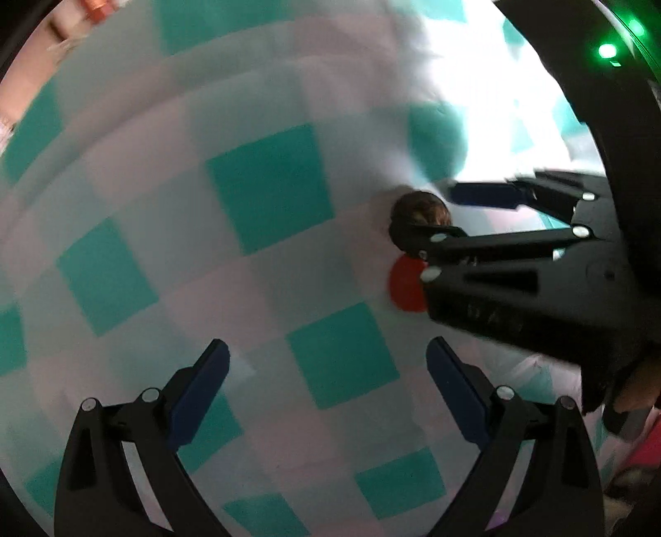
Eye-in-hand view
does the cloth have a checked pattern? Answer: yes, it's checked
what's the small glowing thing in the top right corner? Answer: a green light
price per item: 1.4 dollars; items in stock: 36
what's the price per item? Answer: 1.4 dollars
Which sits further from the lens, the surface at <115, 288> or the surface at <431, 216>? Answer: the surface at <431, 216>
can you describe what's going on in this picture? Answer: a checked teal, white and pale pink cloth fills most of the view, with black gripper fingers reaching in from the bottom. on the right, another black gripper with a green light is next to a small brown roundish object and something round and red. part of the cloth near the top is washed out by bright glare.
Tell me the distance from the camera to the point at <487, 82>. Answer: 12.3 cm
